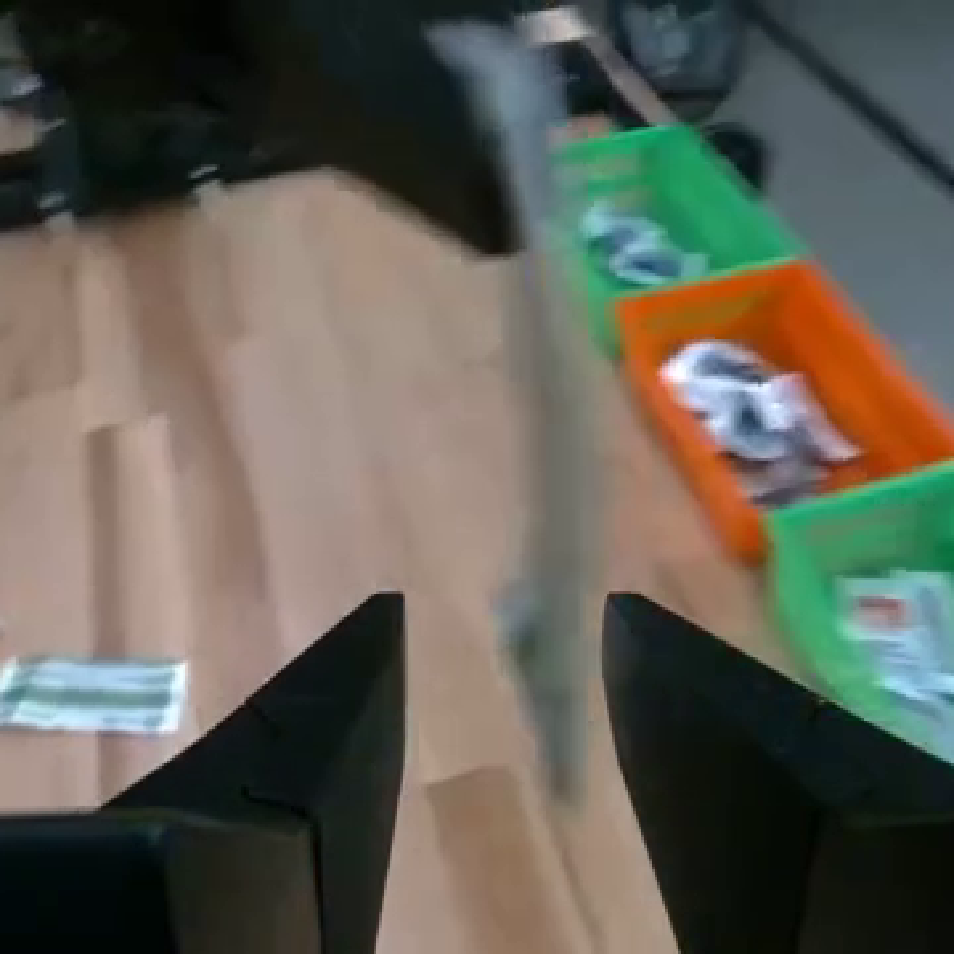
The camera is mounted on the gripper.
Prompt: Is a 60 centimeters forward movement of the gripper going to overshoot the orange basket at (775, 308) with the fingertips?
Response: yes

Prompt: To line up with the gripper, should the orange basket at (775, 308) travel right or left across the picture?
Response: left

